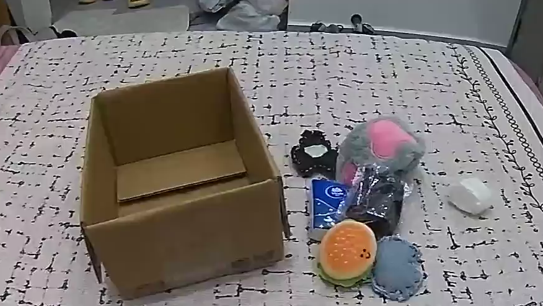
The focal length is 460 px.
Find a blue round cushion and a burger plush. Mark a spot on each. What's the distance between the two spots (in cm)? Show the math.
Blue round cushion: pixel (399, 269), depth ~ 40.7 cm
Burger plush: pixel (346, 255), depth ~ 39.2 cm
Difference across the image ~ 5.0 cm
Depth difference = 40.7 - 39.2 = 1.5 cm
Total distance = sqrt(difference across the image**2 + depth difference**2) = sqrt(5.0**2 + 1.5**2) = 5.2 cm
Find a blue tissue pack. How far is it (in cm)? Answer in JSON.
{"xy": [326, 199], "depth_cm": 45.0}
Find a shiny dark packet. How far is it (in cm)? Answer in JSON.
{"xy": [377, 199], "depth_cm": 43.3}
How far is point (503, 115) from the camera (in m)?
0.629
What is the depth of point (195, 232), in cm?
32.9
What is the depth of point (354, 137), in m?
0.469
